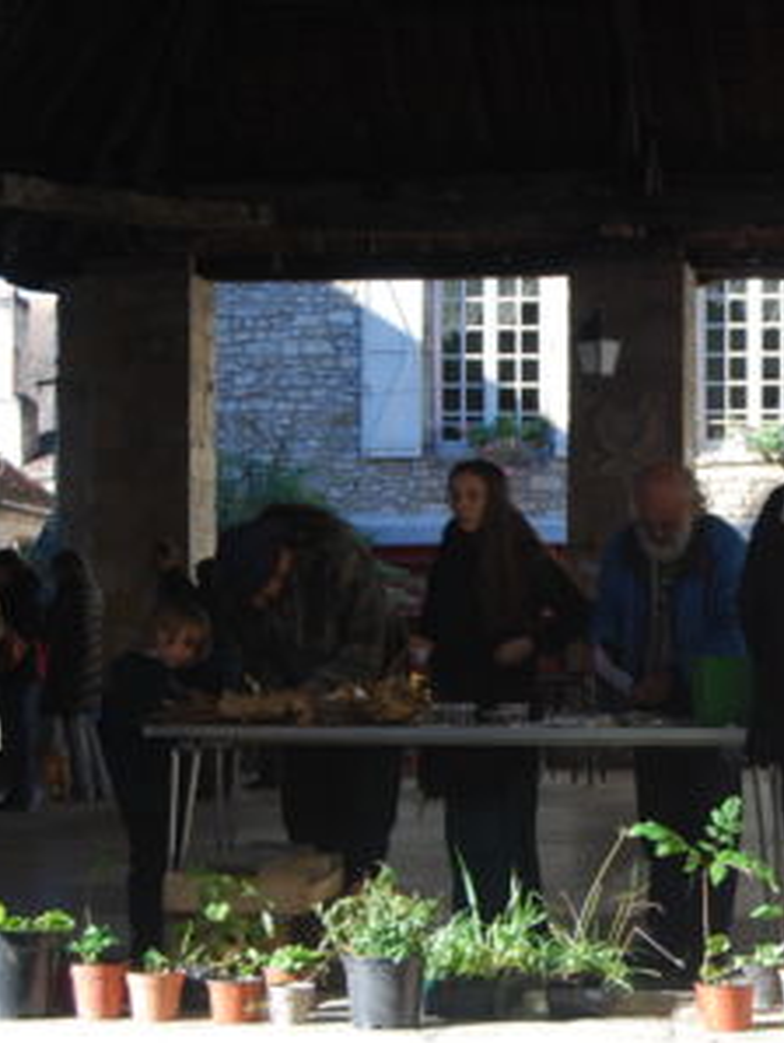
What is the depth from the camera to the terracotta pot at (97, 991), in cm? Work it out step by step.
Opposite edges: (97, 962), (97, 1021)
True size parallel to the image plane: about 13.1 cm
Apparent size = 1021 - 962 = 59 px
Focal length: about 2280 px
Distance = focal length * true size / apparent size = 2280 * 13.1 / 59 = 506.2 cm
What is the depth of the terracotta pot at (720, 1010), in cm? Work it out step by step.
Opposite edges: (696, 1005), (753, 1005)
True size parallel to the image plane: about 12.5 cm
Apparent size = 753 - 696 = 57 px
Distance = focal length * true size / apparent size = 2280 * 12.5 / 57 = 500.0 cm
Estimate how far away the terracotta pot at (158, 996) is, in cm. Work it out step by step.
Opposite edges: (126, 981), (185, 981)
True size parallel to the image plane: about 13.1 cm
Apparent size = 185 - 126 = 59 px
Distance = focal length * true size / apparent size = 2280 * 13.1 / 59 = 506.2 cm
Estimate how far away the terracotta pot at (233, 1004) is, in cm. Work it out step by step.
Opposite edges: (208, 1001), (265, 1001)
True size parallel to the image plane: about 12.6 cm
Apparent size = 265 - 208 = 57 px
Distance = focal length * true size / apparent size = 2280 * 12.6 / 57 = 504.0 cm
